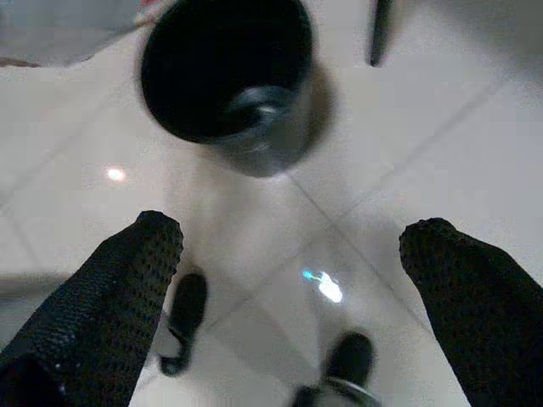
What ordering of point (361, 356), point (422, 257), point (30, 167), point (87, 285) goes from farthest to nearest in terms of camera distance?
point (30, 167)
point (361, 356)
point (422, 257)
point (87, 285)

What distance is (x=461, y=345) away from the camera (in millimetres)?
77

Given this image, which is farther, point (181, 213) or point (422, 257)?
point (181, 213)

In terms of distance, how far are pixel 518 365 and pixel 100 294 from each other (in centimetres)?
7.8

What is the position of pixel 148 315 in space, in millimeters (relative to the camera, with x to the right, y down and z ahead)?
(-29, 27, 81)

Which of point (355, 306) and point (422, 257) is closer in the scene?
point (422, 257)

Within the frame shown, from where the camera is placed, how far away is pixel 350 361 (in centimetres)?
55.6

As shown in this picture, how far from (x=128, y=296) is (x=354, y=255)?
56.2cm

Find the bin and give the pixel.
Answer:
(229, 76)

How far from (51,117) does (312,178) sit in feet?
2.10

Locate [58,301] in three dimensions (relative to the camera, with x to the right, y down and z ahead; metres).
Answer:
(-0.040, 0.019, 0.064)

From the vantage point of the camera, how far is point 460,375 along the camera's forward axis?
7.7 centimetres

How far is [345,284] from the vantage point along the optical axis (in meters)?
0.60

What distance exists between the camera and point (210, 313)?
0.64 metres

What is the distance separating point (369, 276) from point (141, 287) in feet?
1.83

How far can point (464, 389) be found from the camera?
0.252 feet

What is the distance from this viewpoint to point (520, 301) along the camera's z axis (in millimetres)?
63

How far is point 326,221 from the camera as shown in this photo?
2.036 ft
